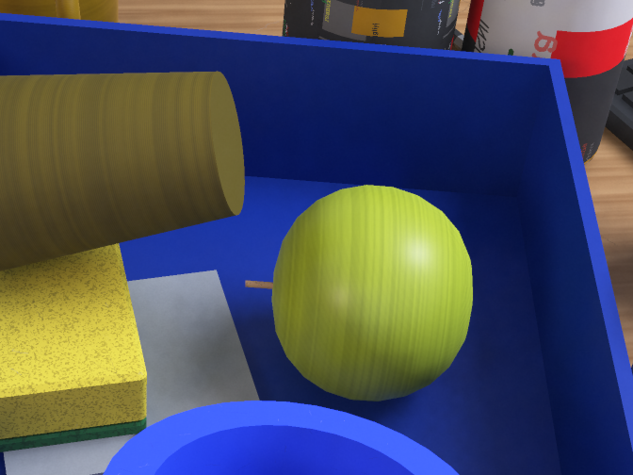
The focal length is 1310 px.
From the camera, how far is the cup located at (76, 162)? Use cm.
43.0

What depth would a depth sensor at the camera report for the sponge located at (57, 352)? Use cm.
45.4

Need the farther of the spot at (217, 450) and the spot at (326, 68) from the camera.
spot at (326, 68)

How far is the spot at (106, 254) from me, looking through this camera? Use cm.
49.3

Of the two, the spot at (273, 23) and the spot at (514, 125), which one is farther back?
spot at (273, 23)

